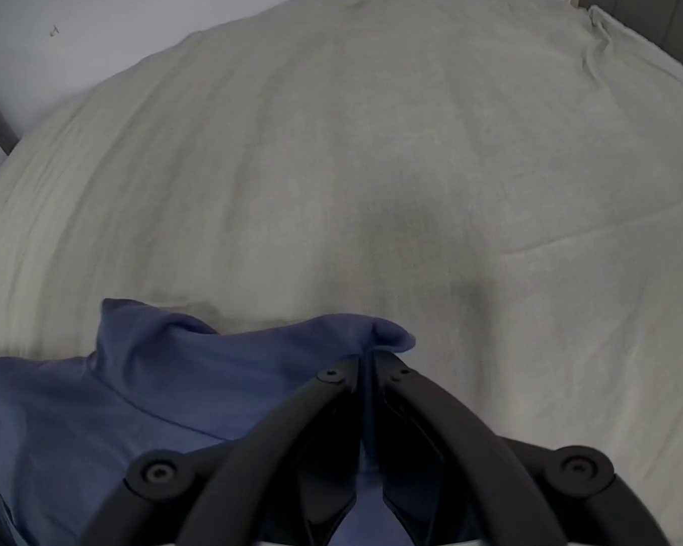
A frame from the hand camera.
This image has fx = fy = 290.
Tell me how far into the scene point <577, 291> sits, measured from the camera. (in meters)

Seen from the camera, point <577, 291> lies at a depth of 0.131 metres.

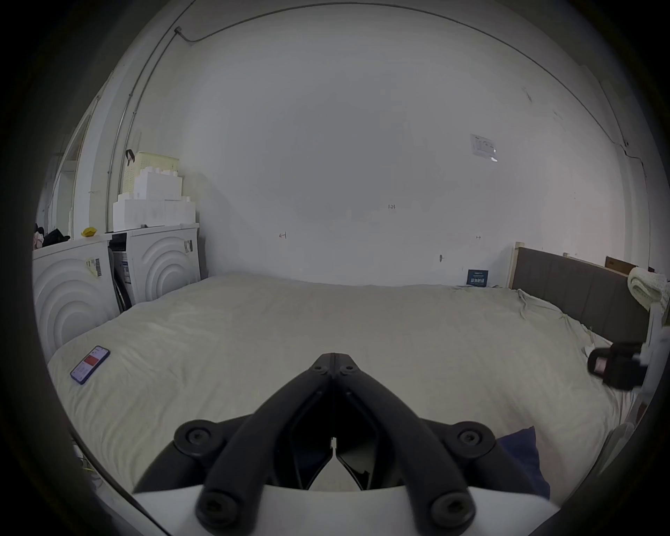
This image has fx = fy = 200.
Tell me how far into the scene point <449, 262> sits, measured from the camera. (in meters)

Seen from the camera, point <449, 262> lies at a depth of 1.123 metres.

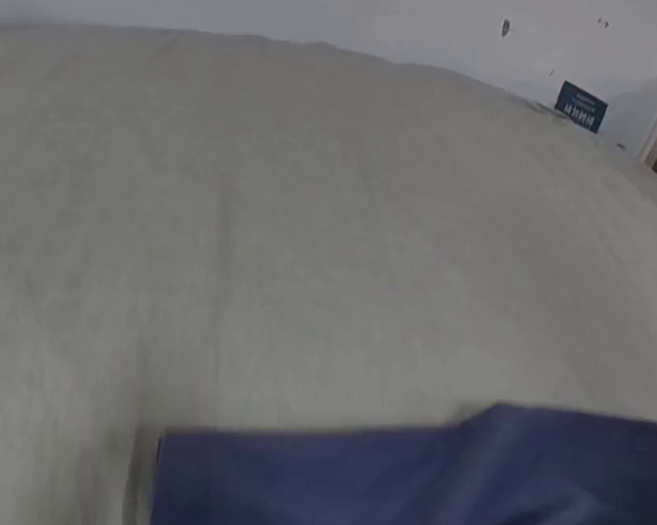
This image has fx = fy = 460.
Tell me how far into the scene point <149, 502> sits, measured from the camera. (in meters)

Seen from the camera, point <149, 502> lies at a depth of 0.153 metres.

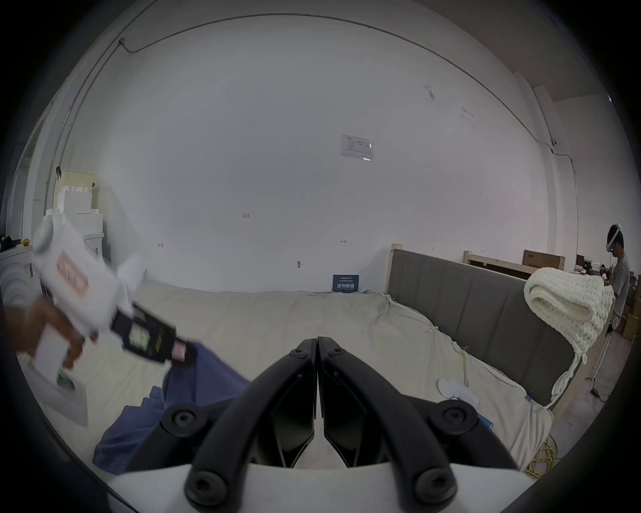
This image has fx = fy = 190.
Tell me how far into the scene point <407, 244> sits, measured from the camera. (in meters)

Seen from the camera, point <407, 244> lies at a depth of 1.272 metres.

